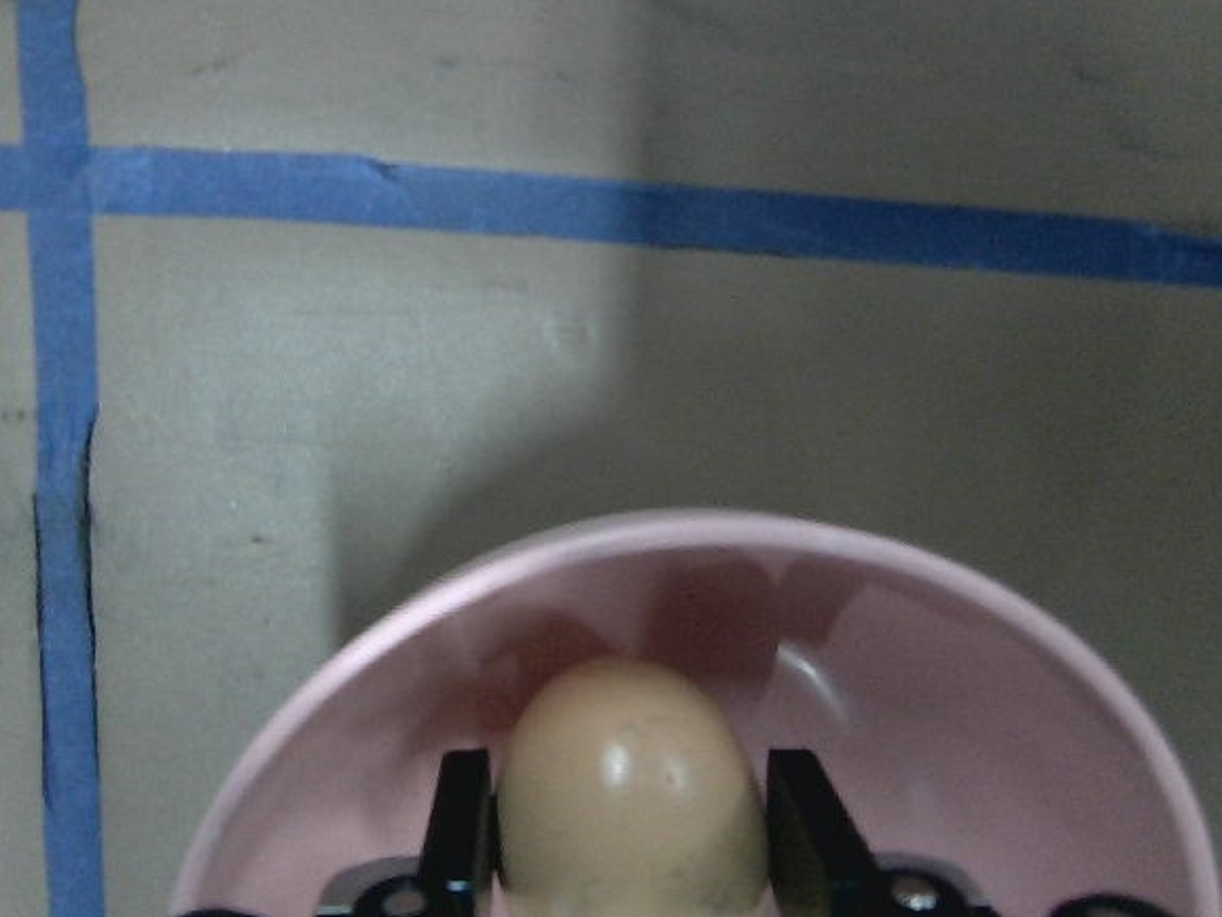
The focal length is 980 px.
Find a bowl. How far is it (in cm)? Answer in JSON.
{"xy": [983, 748], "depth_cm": 15.0}
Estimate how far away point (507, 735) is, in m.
0.159
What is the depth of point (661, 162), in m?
0.155
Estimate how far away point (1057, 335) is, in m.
0.163
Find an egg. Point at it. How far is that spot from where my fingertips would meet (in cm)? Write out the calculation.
Where the fingertips would meet: at (625, 808), depth ≈ 16.0 cm
Egg: at (632, 822), depth ≈ 13.3 cm
Forward = object depth - fingertip depth = 13.3 - 16.0 = -2.7 cm
Right of the fingertips ≈ -0.1 cm
Down from the fingertips ≈ -0.8 cm
Total distance = √(forward² + right² + down²) = √((-2.7)² + (-0.1)² + (-0.8)²) = 2.8 cm
